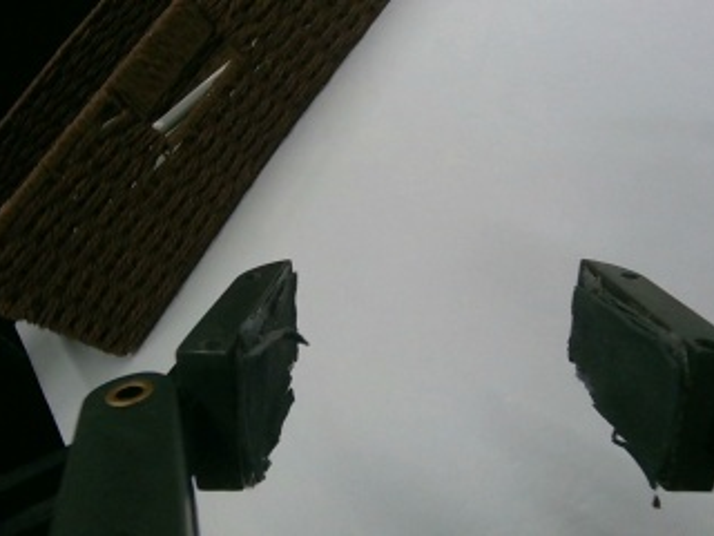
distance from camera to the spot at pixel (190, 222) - 14.6 in
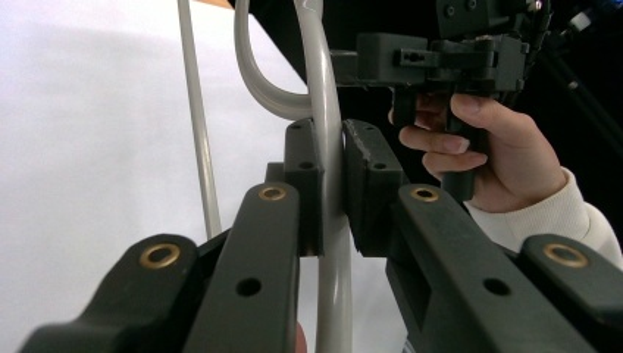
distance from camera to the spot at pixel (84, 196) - 8.0 in
